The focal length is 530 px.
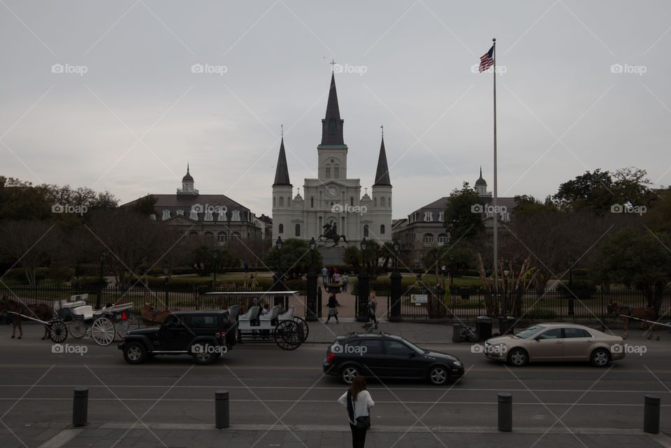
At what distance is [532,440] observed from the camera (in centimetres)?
862

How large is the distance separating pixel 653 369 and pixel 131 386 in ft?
45.1

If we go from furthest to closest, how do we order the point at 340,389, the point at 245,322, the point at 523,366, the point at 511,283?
the point at 511,283 > the point at 245,322 > the point at 523,366 > the point at 340,389

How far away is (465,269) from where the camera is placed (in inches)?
2431

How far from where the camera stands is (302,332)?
17.5m

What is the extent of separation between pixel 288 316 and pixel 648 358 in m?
11.5

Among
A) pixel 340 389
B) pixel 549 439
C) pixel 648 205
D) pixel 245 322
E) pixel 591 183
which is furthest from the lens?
pixel 591 183

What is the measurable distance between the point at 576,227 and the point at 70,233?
4923cm

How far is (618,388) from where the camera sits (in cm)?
1239

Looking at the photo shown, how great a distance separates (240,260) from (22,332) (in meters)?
44.9

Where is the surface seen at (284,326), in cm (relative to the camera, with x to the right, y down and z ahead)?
(-170, 340, 1750)

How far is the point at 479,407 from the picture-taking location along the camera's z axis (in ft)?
35.1

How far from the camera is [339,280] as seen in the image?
45125 millimetres

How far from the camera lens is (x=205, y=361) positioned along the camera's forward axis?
14.9 meters

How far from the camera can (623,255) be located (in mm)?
23188

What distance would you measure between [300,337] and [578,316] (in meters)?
13.9

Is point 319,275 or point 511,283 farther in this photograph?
point 319,275

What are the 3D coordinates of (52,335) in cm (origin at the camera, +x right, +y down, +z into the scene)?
(-983, 388, 1834)

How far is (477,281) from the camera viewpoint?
49406mm

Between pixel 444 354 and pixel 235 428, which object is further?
pixel 444 354

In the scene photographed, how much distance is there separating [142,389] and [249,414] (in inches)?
129

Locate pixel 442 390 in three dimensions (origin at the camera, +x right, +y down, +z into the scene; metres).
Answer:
(2.47, 3.82, 12.13)

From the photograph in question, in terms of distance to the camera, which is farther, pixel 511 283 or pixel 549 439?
pixel 511 283
